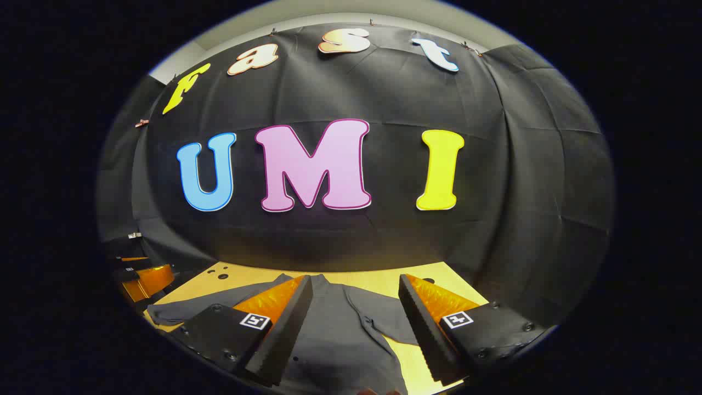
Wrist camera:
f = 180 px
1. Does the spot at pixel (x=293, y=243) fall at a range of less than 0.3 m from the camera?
no
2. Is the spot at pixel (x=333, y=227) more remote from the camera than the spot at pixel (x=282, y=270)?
no
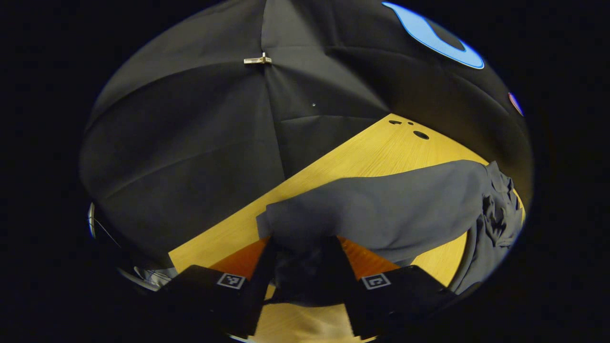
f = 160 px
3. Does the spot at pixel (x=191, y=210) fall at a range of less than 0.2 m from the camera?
no
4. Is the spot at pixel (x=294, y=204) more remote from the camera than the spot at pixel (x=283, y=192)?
no
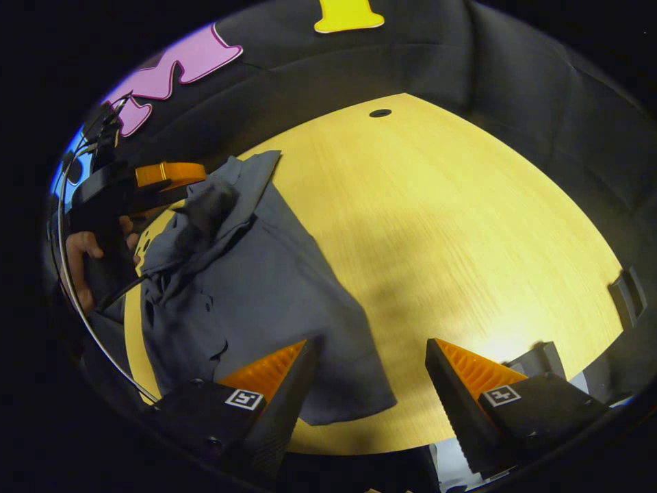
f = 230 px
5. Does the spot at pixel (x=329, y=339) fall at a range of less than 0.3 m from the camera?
yes
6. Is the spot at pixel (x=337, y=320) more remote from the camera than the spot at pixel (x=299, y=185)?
no
